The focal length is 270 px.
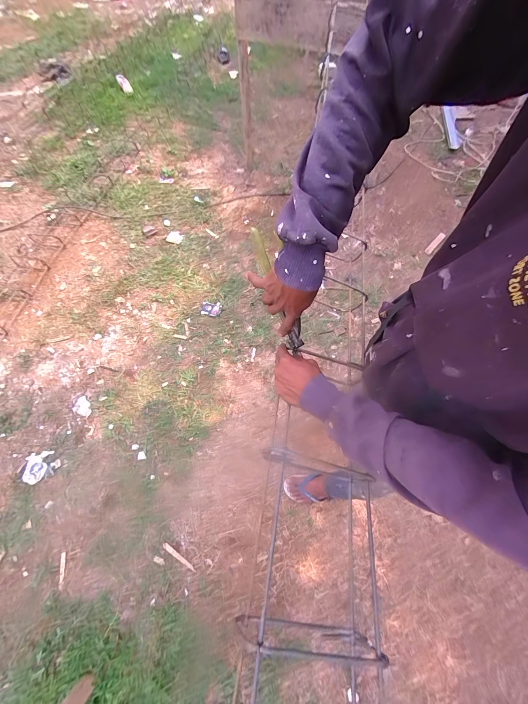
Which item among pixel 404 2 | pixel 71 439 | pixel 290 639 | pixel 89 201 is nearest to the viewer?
pixel 404 2

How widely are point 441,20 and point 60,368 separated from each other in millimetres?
1660

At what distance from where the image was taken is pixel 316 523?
104.7 centimetres

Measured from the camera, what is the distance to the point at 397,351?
414 millimetres

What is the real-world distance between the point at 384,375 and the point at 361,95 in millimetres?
351

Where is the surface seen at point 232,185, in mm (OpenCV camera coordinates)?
(-237, -1248, 2027)

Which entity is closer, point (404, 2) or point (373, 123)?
point (404, 2)

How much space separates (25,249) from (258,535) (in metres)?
2.119

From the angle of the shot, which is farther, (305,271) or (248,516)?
(248,516)

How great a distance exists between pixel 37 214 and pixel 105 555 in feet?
7.068

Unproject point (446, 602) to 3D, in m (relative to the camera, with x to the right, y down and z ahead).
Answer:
(0.653, 0.897, 0.970)

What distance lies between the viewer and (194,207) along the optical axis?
196.0 centimetres

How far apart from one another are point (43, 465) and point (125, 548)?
1.598ft

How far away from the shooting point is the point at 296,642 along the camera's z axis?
866mm

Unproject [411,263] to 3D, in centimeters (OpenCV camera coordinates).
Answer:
(97.4, -58.6, 179.3)

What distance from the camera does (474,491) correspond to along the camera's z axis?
0.259 m

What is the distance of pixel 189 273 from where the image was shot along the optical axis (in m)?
1.659

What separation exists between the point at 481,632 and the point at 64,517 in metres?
1.568

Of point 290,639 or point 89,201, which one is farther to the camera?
point 89,201

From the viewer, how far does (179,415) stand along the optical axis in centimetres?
124.2

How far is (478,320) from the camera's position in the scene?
8.61 inches

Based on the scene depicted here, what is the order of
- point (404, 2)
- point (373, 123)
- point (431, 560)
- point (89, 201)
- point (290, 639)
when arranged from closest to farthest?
1. point (404, 2)
2. point (373, 123)
3. point (290, 639)
4. point (431, 560)
5. point (89, 201)

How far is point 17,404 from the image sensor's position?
4.111ft
